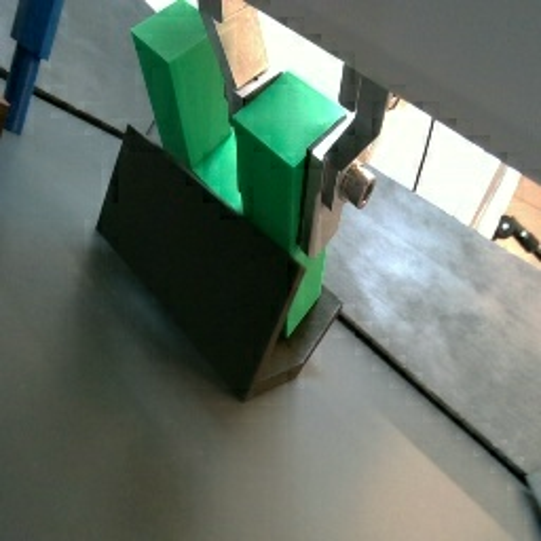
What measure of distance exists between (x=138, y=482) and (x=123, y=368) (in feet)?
0.121

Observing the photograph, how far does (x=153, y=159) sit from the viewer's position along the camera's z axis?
0.167m

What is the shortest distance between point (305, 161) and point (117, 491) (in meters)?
0.089

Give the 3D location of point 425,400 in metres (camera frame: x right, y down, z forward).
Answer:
(0.150, 0.089, 0.306)

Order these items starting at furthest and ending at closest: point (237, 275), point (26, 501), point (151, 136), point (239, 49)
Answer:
point (151, 136) → point (237, 275) → point (239, 49) → point (26, 501)

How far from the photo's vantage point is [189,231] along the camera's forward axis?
0.154 metres

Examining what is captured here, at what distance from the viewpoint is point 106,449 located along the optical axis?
0.277 feet

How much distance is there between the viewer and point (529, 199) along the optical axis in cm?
200.5

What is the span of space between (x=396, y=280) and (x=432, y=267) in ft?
0.158

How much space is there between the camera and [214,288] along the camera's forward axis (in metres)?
0.146

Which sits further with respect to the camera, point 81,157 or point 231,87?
point 81,157

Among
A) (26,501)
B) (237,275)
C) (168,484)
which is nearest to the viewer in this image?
(26,501)

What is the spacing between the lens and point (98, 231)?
0.187m

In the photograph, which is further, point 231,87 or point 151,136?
point 151,136

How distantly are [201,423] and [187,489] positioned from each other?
2.4cm

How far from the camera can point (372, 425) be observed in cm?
19.2

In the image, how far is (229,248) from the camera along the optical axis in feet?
0.469

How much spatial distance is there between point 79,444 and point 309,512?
72 millimetres

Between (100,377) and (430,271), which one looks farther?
(430,271)

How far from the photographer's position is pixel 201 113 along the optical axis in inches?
6.28

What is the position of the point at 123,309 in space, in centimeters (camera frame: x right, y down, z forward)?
(-6.0, 1.2, 14.0)

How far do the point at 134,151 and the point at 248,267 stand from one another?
3.39 inches

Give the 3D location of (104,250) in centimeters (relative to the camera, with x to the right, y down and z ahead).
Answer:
(-8.4, -0.9, 17.3)
